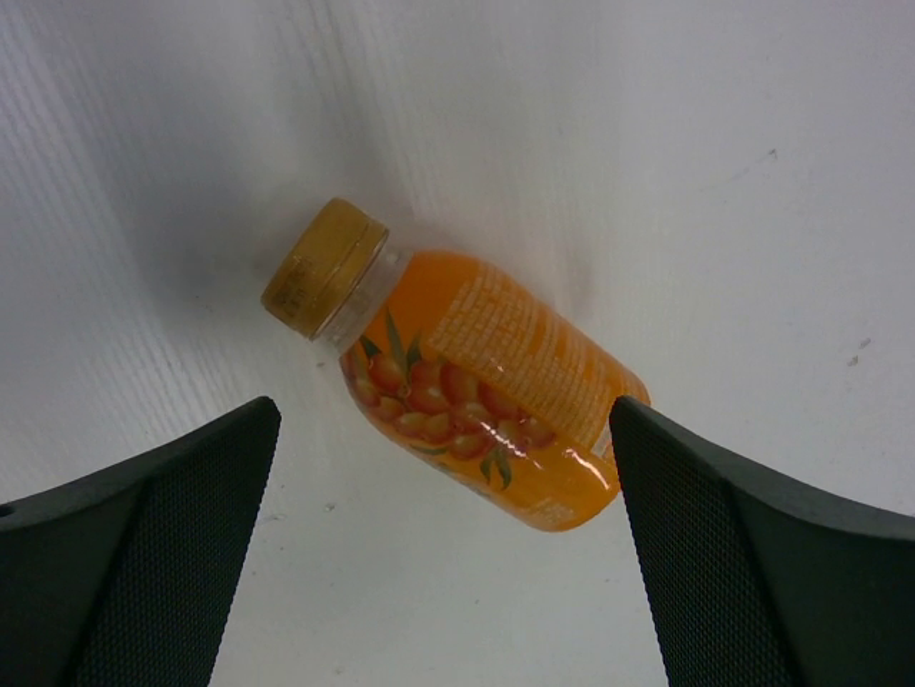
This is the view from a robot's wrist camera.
Comparing the duller cap at column 325, row 268 with the shiny printed label at column 529, row 358, which one lies farther from the fingertips of the gripper?
[A] the shiny printed label [B] the duller cap
[B]

right or left: the bottle at column 486, row 408 position relative to gripper in the photo?
[A] left [B] right
[B]

In this photo, which way must the duller cap at column 325, row 268 travel vertically to reach the bottle at column 486, row 408: up or down?
[A] up [B] down
[B]

